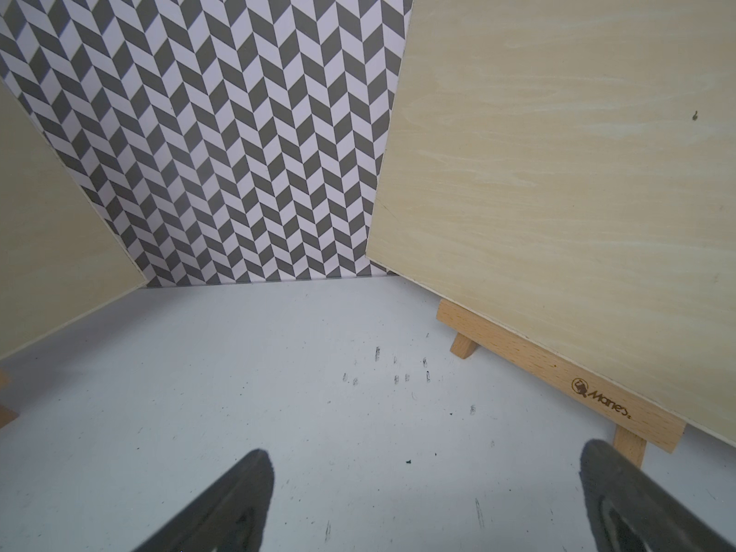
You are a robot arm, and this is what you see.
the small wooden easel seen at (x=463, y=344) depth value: 11.8 inches
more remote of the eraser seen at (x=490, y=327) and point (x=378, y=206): eraser not visible
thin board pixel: (x=611, y=192)
